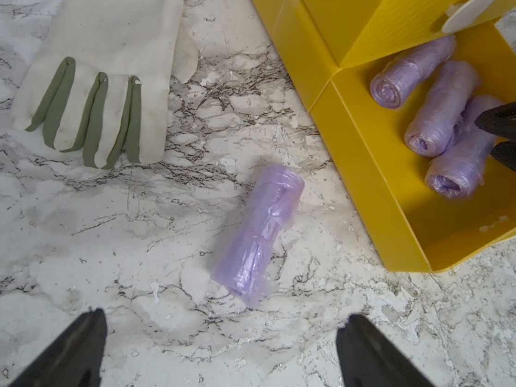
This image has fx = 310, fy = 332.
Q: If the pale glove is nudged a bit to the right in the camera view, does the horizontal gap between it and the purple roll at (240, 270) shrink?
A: yes
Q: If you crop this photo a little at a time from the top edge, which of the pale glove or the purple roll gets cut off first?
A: the pale glove
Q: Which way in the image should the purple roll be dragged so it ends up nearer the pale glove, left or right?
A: left
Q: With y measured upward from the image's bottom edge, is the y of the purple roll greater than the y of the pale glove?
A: no
